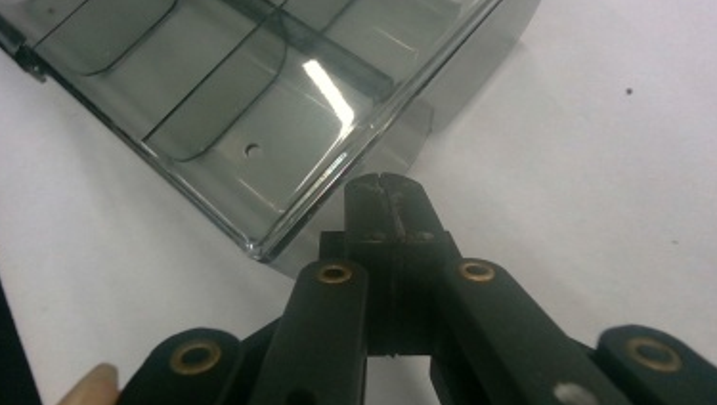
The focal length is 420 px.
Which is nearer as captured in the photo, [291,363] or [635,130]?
[291,363]

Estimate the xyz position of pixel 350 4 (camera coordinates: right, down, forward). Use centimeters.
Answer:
(-0.3, -7.6, 16.1)

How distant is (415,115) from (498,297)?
0.295 feet

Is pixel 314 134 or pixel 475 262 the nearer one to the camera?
pixel 475 262

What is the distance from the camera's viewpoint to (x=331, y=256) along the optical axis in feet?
0.281

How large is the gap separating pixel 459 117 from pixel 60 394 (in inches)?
6.16

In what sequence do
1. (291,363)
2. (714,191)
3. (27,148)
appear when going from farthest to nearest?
1. (27,148)
2. (714,191)
3. (291,363)

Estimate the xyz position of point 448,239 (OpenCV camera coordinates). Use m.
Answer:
(0.019, 0.008, 0.087)

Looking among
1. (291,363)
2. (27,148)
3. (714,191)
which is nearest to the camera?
(291,363)

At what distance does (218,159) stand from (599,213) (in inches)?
4.92

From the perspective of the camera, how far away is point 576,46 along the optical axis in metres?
0.150

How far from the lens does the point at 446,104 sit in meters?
0.146

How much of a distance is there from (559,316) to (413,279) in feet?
0.214

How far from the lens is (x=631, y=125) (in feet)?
0.456

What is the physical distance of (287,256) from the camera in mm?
126

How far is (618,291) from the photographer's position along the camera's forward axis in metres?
0.122

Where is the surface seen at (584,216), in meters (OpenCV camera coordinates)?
(0.070, 0.005, 0.130)

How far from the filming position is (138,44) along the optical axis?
162 millimetres

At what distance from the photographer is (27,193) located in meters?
0.149

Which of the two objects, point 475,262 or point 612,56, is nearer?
point 475,262

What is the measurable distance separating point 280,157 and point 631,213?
0.113m

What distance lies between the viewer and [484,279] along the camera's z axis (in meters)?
0.072

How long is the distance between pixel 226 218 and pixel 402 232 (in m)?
0.073
